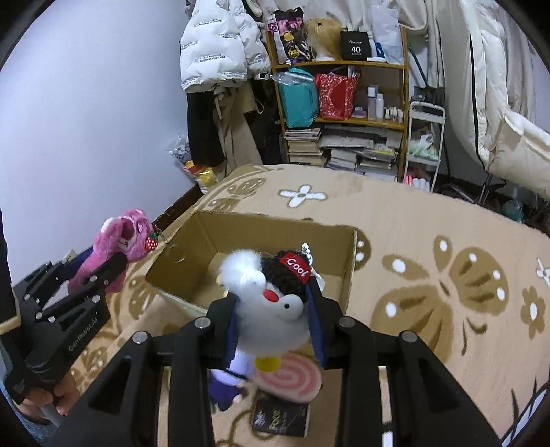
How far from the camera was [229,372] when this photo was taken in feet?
0.644

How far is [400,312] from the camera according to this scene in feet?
0.835

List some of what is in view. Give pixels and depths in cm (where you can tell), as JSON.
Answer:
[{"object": "white plush bird", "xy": [271, 309], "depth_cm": 9.7}, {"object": "dark packet", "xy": [280, 418]}, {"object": "purple plush", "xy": [223, 385], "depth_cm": 19.8}, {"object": "tan flowered blanket", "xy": [429, 224], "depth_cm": 36.6}, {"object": "pink bear", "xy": [120, 241], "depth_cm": 15.8}, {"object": "pink swirl plush", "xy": [292, 382], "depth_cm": 18.1}]

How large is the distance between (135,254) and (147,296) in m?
0.242

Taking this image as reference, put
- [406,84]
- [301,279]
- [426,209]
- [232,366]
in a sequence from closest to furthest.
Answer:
[301,279] < [232,366] < [426,209] < [406,84]

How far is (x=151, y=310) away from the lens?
0.318 metres

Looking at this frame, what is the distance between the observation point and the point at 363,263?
330 mm

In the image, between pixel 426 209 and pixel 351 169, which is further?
pixel 351 169

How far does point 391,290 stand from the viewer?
28.4 cm

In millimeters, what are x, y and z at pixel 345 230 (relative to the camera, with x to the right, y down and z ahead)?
(86, 3, 249)

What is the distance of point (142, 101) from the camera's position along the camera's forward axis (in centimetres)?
84.3

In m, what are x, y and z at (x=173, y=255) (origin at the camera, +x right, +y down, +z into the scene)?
(-0.148, 0.040, 0.286)

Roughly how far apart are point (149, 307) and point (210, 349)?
350 millimetres

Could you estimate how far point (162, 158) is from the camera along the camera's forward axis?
1.088 m

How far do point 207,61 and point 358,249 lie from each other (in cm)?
89.1

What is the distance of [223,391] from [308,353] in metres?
0.113

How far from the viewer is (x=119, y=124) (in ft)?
2.579

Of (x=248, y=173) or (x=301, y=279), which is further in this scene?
(x=248, y=173)
